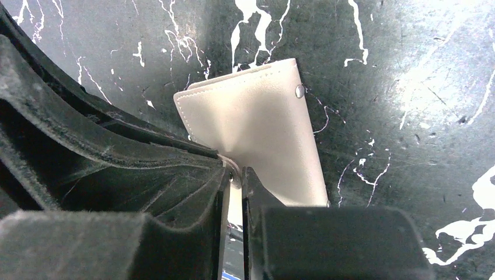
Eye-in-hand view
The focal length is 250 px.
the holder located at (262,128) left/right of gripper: Right.
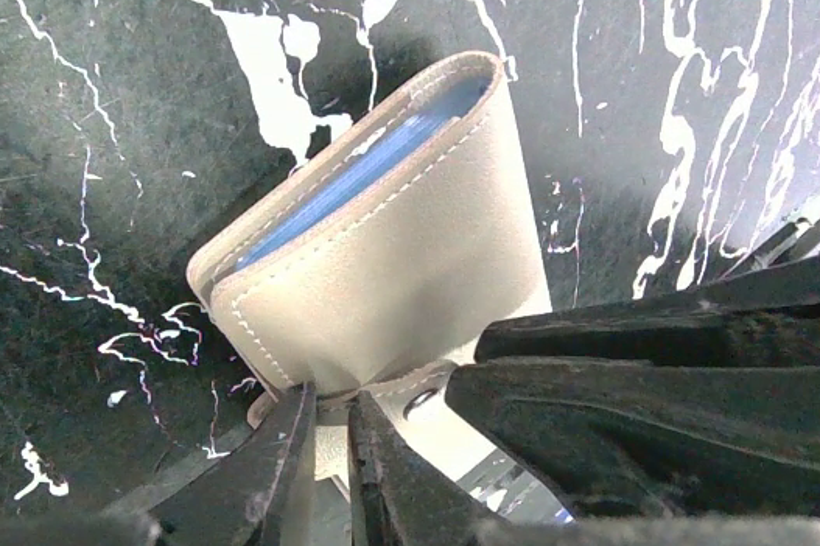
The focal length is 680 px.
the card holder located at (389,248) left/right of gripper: Right.
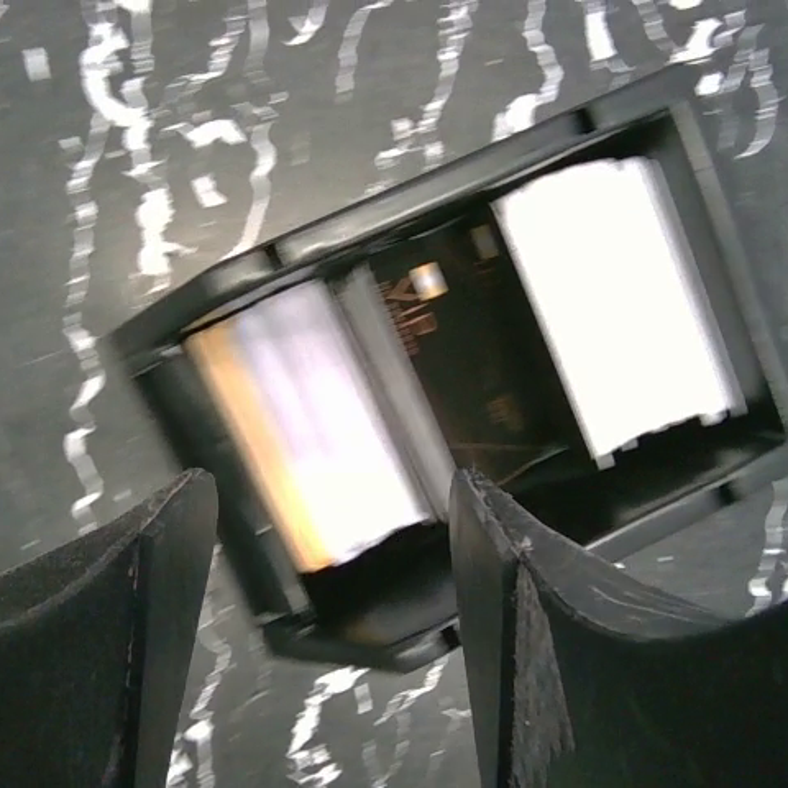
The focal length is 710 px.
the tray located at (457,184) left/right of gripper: Right.
